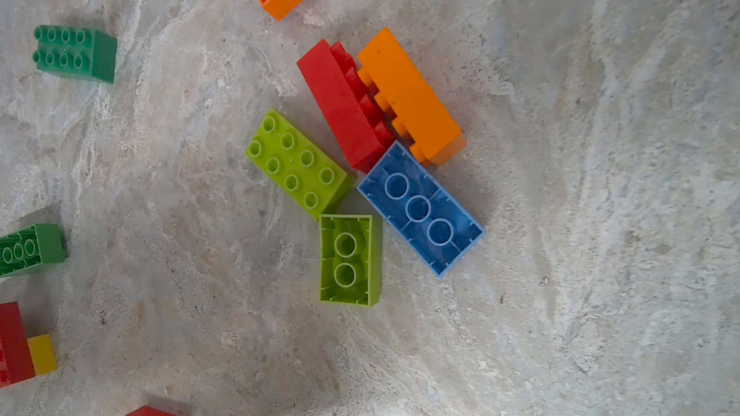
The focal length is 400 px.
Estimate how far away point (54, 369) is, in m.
0.37
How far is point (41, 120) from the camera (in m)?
0.36
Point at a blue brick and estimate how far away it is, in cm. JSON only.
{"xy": [399, 188], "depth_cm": 22.0}
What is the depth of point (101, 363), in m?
0.35
